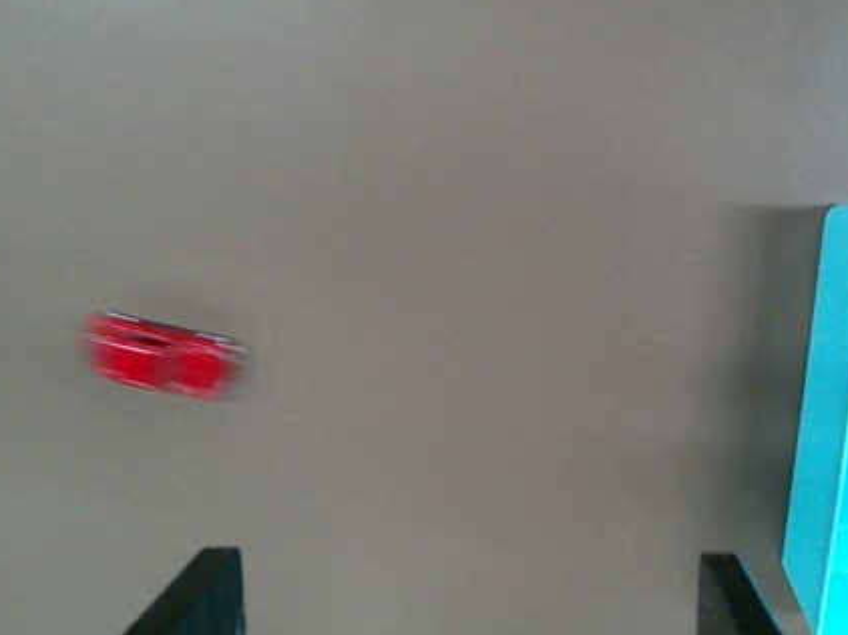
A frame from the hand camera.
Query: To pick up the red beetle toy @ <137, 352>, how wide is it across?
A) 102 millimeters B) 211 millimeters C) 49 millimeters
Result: C
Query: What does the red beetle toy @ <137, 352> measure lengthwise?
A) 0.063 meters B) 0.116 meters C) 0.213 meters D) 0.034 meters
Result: B
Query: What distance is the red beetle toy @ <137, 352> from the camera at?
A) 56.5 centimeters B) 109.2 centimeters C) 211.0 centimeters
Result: A
